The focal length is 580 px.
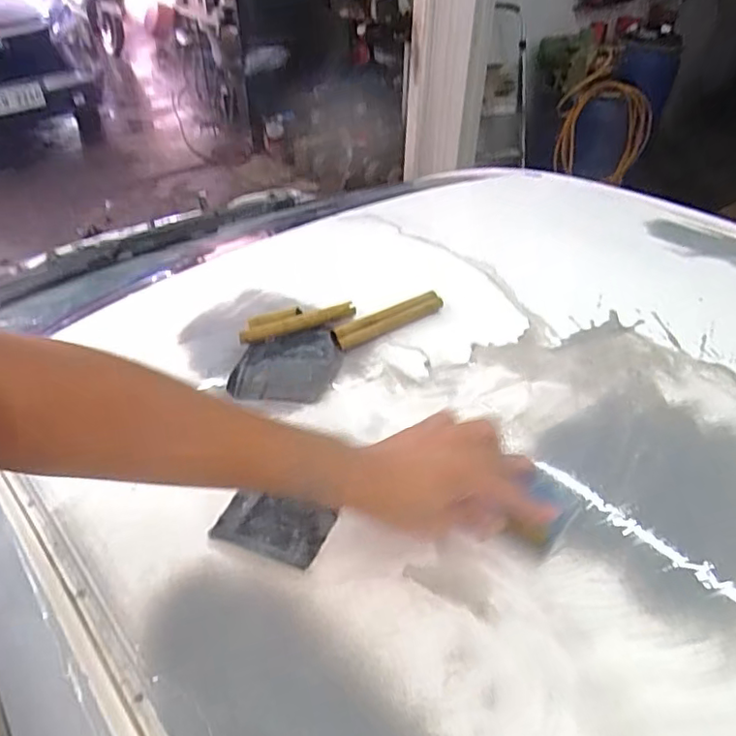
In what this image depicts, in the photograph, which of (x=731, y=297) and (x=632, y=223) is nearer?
(x=731, y=297)

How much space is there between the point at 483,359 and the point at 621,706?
0.335 meters

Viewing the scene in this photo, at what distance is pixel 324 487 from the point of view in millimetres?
400

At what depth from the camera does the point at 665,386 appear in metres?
0.571

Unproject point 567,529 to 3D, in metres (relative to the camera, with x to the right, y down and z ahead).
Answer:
(0.157, 0.126, 0.456)

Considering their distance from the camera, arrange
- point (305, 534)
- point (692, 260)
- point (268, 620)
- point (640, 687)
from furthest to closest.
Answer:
point (692, 260), point (305, 534), point (268, 620), point (640, 687)

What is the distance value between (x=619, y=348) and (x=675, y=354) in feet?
0.179

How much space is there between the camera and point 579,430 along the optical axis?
1.753 ft

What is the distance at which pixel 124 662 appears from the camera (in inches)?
16.82

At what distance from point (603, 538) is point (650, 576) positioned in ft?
0.131

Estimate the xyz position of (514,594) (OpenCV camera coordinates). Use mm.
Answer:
(107, 165, 424)

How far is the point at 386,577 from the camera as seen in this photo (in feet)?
1.436

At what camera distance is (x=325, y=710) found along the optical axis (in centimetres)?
37.8

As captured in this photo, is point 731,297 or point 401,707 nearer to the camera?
point 401,707

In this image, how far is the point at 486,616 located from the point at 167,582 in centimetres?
24.6

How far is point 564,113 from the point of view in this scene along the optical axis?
262.1 centimetres

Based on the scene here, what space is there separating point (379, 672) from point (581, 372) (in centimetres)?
35.4

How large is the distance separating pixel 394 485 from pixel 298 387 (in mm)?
226

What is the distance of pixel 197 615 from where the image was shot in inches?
17.00

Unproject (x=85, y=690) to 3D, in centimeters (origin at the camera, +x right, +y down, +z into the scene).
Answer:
(-19.4, 22.1, 40.0)

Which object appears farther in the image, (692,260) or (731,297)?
(692,260)

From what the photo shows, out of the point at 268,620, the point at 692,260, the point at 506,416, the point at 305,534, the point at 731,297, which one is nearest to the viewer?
the point at 268,620

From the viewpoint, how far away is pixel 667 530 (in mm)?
452
